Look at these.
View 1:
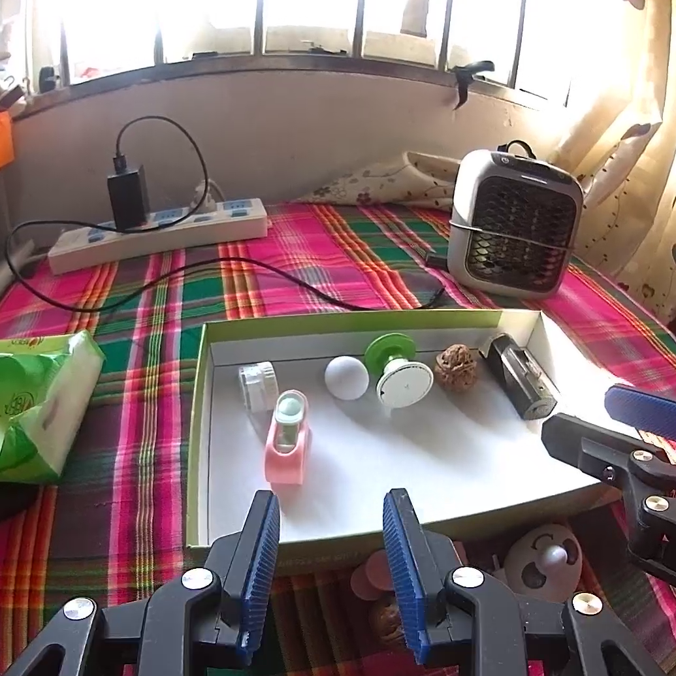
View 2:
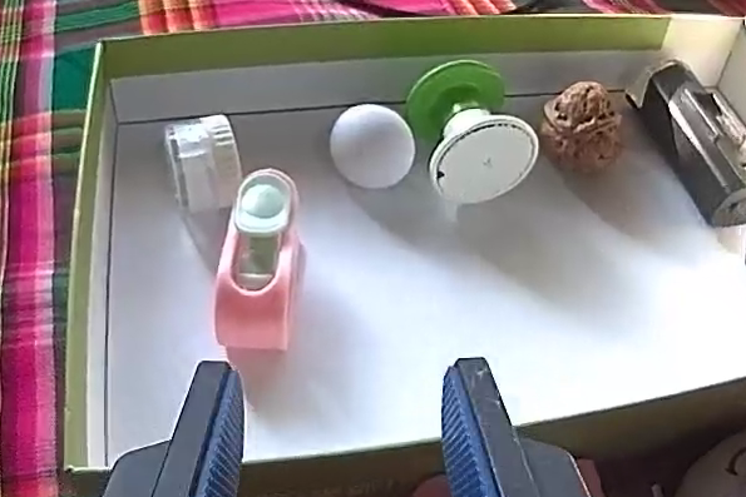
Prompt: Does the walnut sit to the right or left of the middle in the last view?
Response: Right

